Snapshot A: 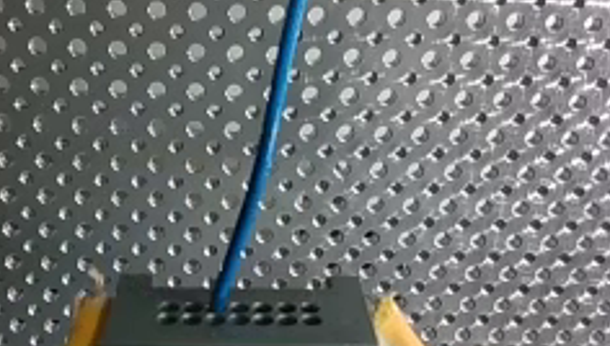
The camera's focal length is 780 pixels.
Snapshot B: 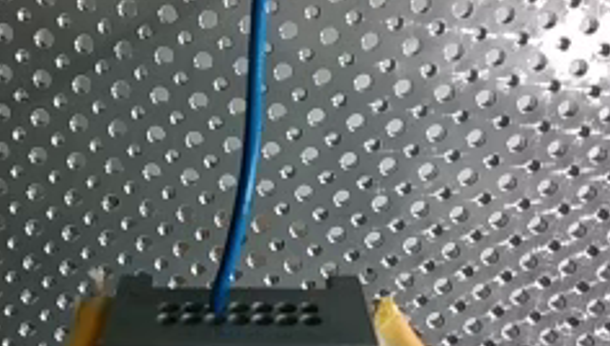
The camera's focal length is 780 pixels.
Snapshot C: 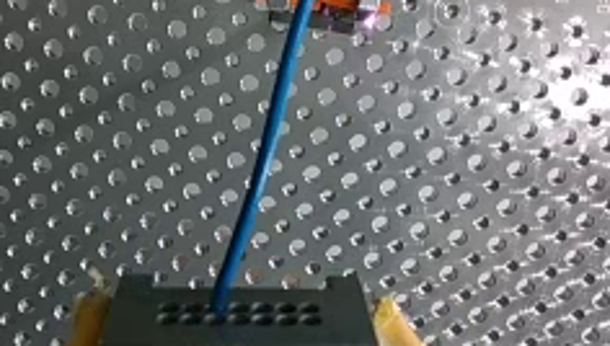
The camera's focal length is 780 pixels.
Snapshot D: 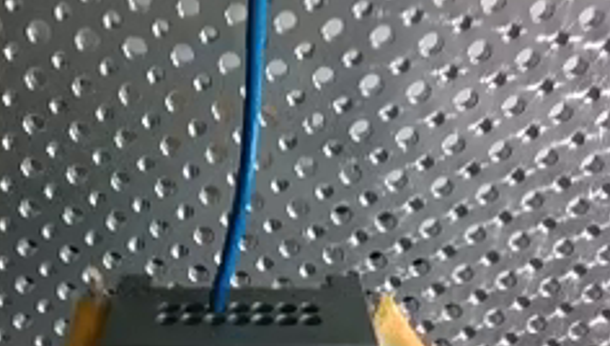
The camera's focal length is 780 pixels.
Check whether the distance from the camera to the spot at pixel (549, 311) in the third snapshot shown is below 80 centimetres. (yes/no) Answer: yes
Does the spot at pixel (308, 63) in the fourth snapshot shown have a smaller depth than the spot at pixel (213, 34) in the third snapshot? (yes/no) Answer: yes
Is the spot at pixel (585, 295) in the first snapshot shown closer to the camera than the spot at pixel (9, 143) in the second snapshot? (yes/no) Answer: no
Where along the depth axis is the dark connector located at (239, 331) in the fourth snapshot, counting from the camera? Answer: ~11.8 centimetres
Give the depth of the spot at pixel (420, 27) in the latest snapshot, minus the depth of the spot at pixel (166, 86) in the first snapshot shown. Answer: -7.3 centimetres
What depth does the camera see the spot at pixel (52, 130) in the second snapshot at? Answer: ~39.1 centimetres
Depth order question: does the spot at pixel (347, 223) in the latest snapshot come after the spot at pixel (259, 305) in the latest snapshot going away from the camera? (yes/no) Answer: yes
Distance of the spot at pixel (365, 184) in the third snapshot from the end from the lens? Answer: ~40.8 centimetres
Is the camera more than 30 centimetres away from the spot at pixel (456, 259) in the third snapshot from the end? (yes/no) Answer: yes
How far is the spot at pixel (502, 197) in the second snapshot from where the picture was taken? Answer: ~40.9 centimetres
